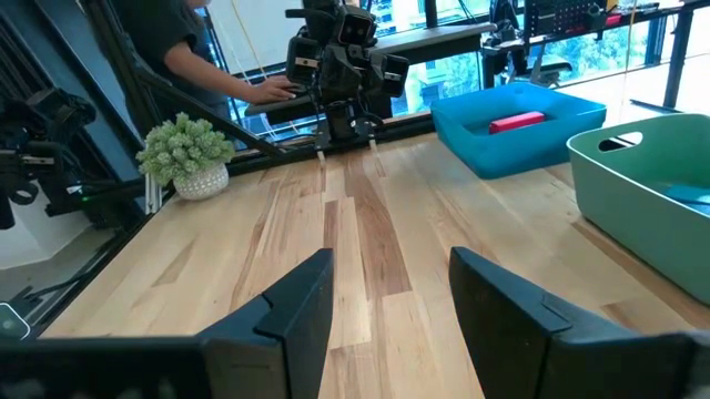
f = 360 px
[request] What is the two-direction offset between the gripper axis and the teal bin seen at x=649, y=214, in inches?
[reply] right 8, down 2
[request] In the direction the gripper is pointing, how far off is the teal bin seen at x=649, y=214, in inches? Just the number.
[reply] 6
